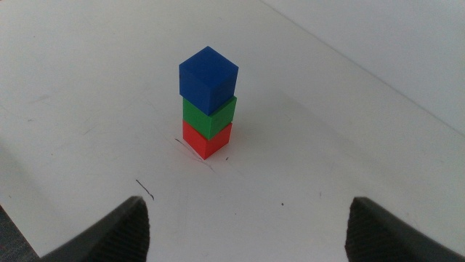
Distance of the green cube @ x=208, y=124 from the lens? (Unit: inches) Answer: 16.4in, roughly.
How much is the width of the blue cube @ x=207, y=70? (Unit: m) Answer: 0.074m or so.
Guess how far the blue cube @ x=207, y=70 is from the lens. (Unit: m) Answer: I'd estimate 0.374m.
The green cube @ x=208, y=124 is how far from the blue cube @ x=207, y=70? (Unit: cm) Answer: They're about 7.4cm apart.
